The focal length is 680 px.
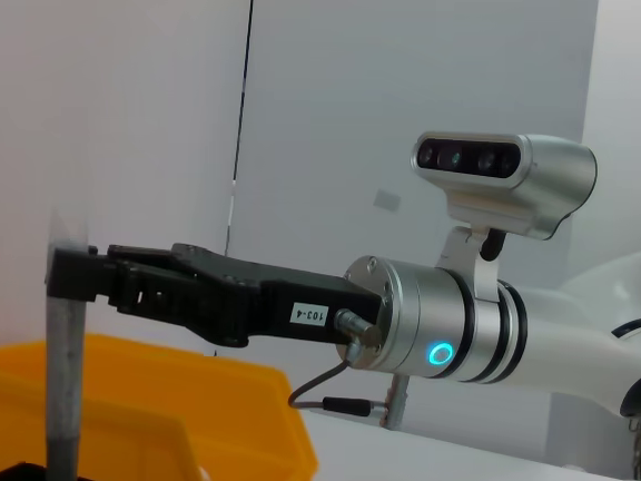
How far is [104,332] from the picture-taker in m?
0.656

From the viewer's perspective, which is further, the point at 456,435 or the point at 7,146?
the point at 456,435

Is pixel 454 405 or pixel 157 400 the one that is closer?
pixel 157 400

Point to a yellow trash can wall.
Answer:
(181, 418)

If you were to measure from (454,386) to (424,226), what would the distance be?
0.187 meters

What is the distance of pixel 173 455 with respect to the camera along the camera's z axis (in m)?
0.371

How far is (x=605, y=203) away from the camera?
2298 millimetres

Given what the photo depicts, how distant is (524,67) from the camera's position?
0.761m

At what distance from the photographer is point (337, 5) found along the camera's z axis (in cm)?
81.6

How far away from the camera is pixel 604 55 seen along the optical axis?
2303 millimetres

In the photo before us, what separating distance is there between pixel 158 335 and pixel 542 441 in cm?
43.8

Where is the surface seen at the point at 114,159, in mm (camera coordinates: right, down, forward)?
(-194, -76, 634)

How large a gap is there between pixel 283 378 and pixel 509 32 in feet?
1.604

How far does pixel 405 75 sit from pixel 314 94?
0.368ft

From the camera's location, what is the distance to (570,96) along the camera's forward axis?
0.749 metres

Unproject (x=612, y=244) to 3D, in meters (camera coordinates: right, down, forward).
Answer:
(0.965, 0.013, 2.291)

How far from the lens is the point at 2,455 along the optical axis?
0.419 meters

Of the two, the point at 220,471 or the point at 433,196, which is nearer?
the point at 220,471
